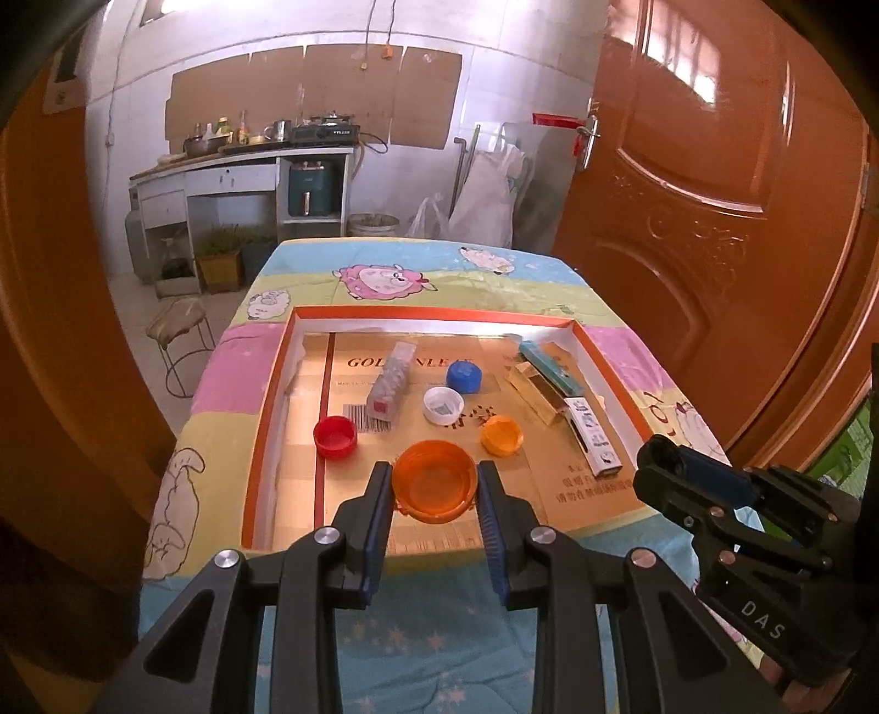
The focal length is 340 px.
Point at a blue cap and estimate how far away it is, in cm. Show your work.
Pixel: (465, 378)
Edges: (446, 375), (482, 381)
Span in the image = √((482 - 446)² + (381 - 375)²) = 36 px
Physical span ≈ 3.1 cm
Depth = focal length · physical span / span in the image = 340 · 3.1 / 36 = 29.3 cm
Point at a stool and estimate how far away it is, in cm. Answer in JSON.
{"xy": [182, 329], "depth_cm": 87.0}
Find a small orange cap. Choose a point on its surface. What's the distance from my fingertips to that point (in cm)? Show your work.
Where the fingertips would meet: at (436, 472), depth ≈ 13.1 cm
Small orange cap: at (501, 435), depth ≈ 24.3 cm
Ahead = object depth - fingertip depth = 24.3 - 13.1 = 11.2 cm
Right of the fingertips ≈ 4.8 cm
Down from the fingertips ≈ 0.3 cm
Straight-line distance = √(ahead² + right² + down²) = √(11.2² + 4.8² + 0.3²) = 12.2 cm
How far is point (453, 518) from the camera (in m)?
0.112
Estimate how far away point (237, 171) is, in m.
1.095
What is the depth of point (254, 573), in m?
0.064
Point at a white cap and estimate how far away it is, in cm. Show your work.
Pixel: (444, 405)
Edges: (422, 399), (462, 413)
Span in the image = √((462 - 422)² + (413 - 399)²) = 42 px
Physical span ≈ 3.2 cm
Depth = focal length · physical span / span in the image = 340 · 3.2 / 42 = 25.9 cm
